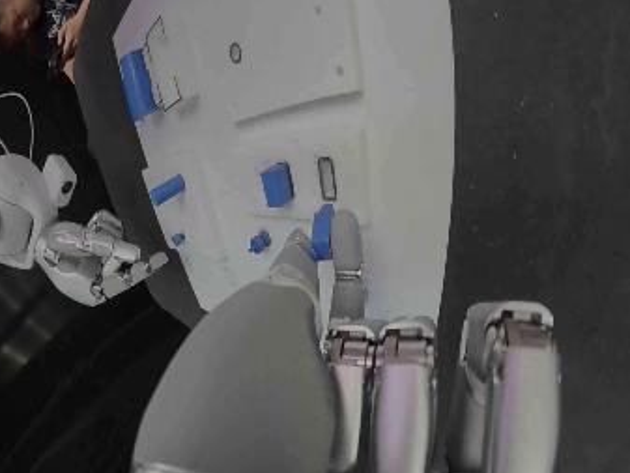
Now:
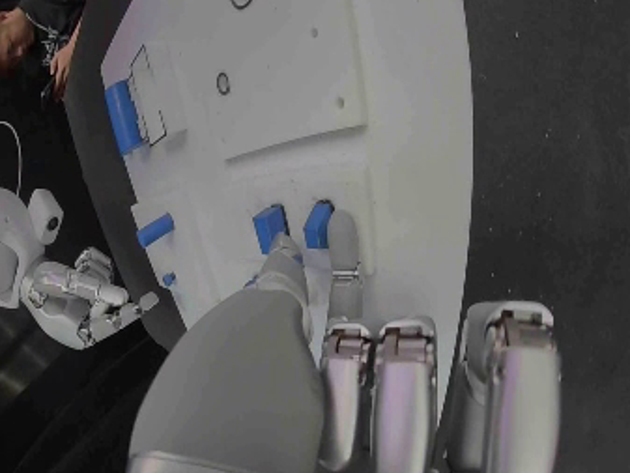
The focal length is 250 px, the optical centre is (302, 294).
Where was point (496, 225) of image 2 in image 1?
[477, 183]
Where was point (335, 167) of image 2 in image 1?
[334, 128]
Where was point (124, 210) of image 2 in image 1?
[135, 174]
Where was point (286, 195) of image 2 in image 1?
[291, 153]
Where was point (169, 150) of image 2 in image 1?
[181, 115]
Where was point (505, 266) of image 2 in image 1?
[486, 221]
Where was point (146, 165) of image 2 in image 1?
[159, 129]
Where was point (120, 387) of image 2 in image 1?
[126, 353]
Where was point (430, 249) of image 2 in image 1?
[418, 203]
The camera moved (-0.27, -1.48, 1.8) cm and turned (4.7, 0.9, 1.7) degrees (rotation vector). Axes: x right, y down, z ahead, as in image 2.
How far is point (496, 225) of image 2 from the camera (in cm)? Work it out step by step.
In image 1: (477, 183)
Lens distortion: too large to triangulate
Depth ≈ 10.0 cm
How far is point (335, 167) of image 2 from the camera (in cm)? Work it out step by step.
In image 1: (334, 128)
Lens distortion: too large to triangulate
Depth ≈ 12.5 cm
